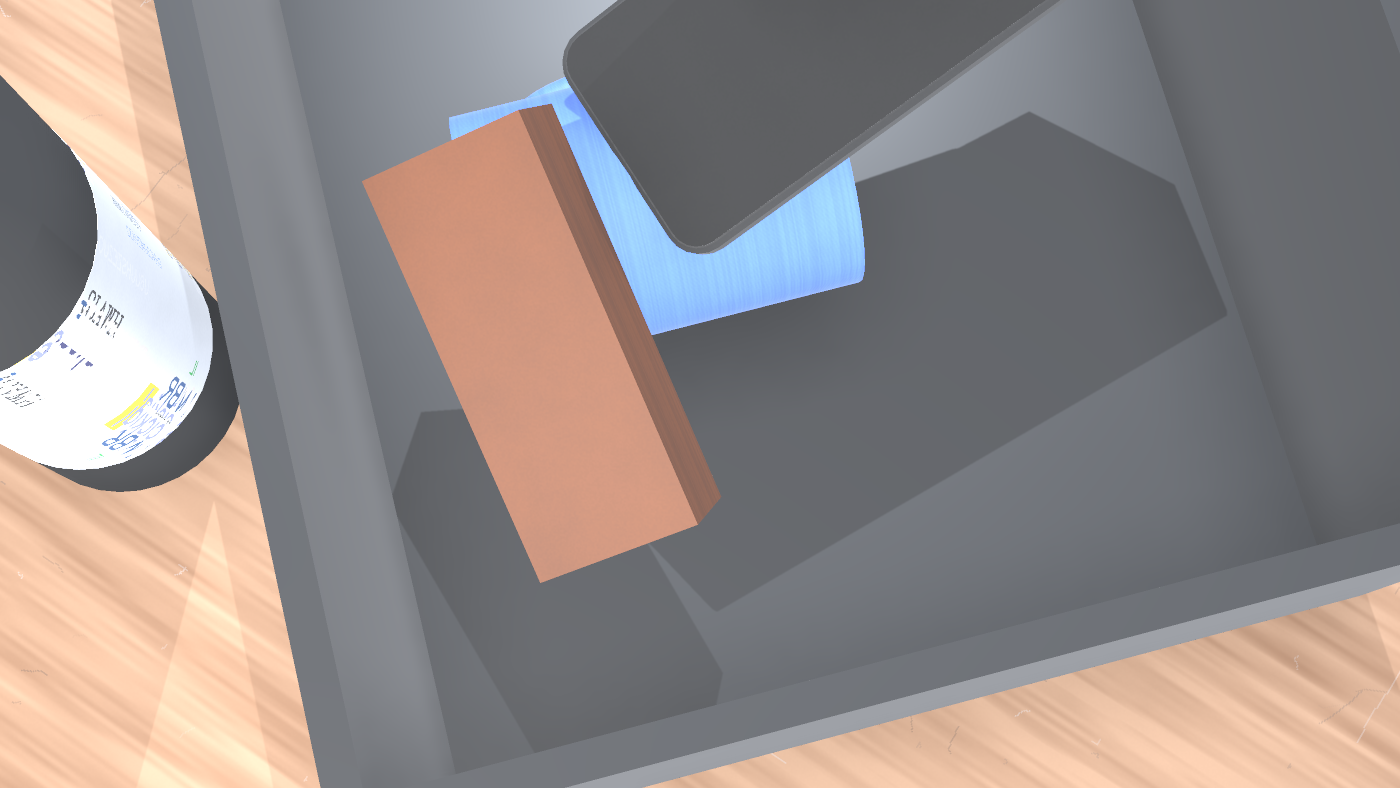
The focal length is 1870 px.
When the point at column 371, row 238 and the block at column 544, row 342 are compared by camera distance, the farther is the point at column 371, row 238.
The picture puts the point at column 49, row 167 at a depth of 43.6cm.
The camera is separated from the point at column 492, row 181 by 49.8cm.
